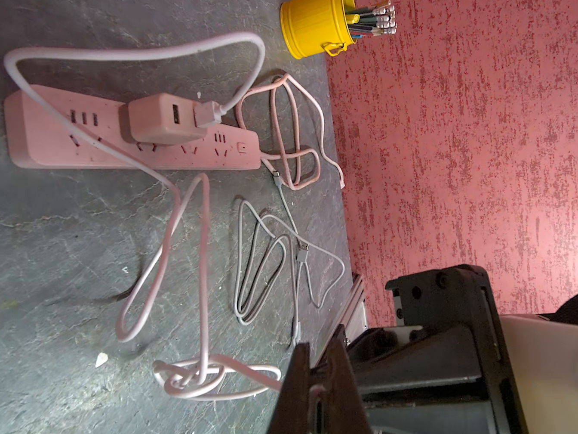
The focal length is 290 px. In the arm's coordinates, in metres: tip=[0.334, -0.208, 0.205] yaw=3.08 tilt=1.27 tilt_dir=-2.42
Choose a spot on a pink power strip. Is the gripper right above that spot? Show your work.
Pink power strip: at (43, 146)
Spot straight below the gripper: (13, 322)
Offset right in the image ≈ -0.017 m (as if seen from straight overhead; perspective puts the point's pixel right of the landing spot)
Offset up in the image ≈ 0.092 m
Image right, in the arm's axes = (cos(yaw), sin(yaw)) = (cos(3.08), sin(3.08)) = (-0.998, 0.062)
Image up, in the arm's axes = (-sin(yaw), cos(yaw)) = (-0.062, -0.998)
Move = offset right * image right + offset up * image up = -0.017 * (-0.998, 0.062) + 0.092 * (-0.062, -0.998) = (0.011, -0.093) m
New position = tip + move = (0.334, -0.208) + (0.011, -0.093) = (0.345, -0.301) m
Distance to move = sqrt(0.011^2 + (-0.093)^2) = 0.094 m
Lined up (within 0.02 m)? 0.094 >= 0.02, so no
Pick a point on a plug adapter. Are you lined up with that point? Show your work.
Plug adapter: at (161, 115)
Spot straight below the gripper: (13, 322)
Offset right in the image ≈ 0.021 m
Offset up in the image ≈ 0.120 m
Image right, in the arm's axes = (cos(yaw), sin(yaw)) = (cos(3.08), sin(3.08)) = (-0.998, 0.062)
Image up, in the arm's axes = (-sin(yaw), cos(yaw)) = (-0.062, -0.998)
Move = offset right * image right + offset up * image up = 0.021 * (-0.998, 0.062) + 0.120 * (-0.062, -0.998) = (-0.028, -0.118) m
New position = tip + move = (0.334, -0.208) + (-0.028, -0.118) = (0.306, -0.326) m
Distance to move = sqrt((-0.028)^2 + (-0.118)^2) = 0.121 m
Lined up (within 0.02 m)? 0.121 >= 0.02, so no
